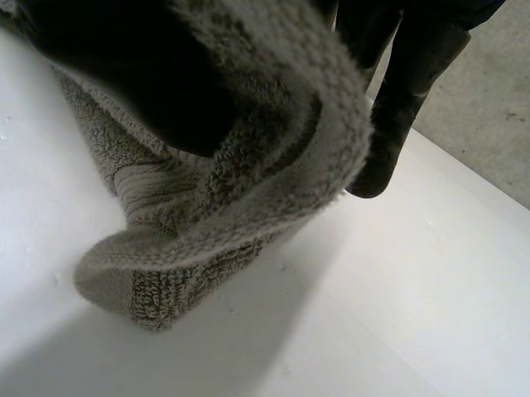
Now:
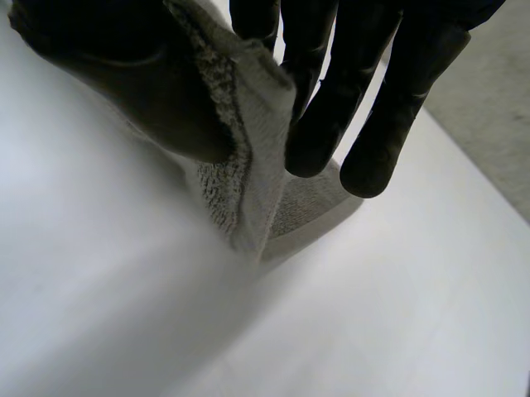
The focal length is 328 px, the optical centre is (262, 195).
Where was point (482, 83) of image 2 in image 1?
[434, 145]
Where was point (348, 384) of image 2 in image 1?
out of view
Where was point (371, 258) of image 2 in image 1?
[390, 372]
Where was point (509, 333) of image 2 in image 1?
out of view
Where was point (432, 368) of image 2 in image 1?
out of view
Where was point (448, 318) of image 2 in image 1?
out of view
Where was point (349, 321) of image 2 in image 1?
out of view
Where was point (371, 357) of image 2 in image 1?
out of view
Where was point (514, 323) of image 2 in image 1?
out of view
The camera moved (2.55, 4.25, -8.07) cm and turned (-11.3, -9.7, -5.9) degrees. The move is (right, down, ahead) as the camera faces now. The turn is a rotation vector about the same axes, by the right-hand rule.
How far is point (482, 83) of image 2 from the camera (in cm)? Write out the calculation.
Same point in image 1: (434, 145)
Lens distortion: small
With the camera's turn undone = (434, 145) rotated by (11.3, 9.7, 5.9) degrees = (533, 90)
Shift in x = 533 − 482 = 51 px
Pixels from centre = 533 − 262 = 271 px
Depth = (focal length × move right − pixels from centre × move ahead) / shift = (328 × 2.55 − 271 × (-8.07)) / 51 = (836.4 − (-2186.97)) / 51 = 3023.37 / 51 = 59.3 cm
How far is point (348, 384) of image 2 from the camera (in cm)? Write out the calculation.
Same point in image 1: out of view, so can't triangulate
Depth by eye ≈ 27.5 cm
